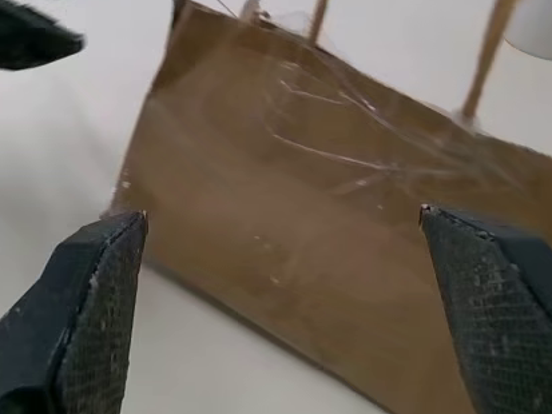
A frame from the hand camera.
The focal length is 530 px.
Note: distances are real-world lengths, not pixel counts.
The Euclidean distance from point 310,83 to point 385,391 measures 0.138 metres.
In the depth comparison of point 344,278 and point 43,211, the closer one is point 344,278.
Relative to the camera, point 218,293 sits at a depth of 0.259 metres.
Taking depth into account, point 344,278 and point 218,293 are 0.062 metres apart.
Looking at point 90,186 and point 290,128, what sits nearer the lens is point 290,128.
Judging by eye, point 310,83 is 0.216 metres from the camera.
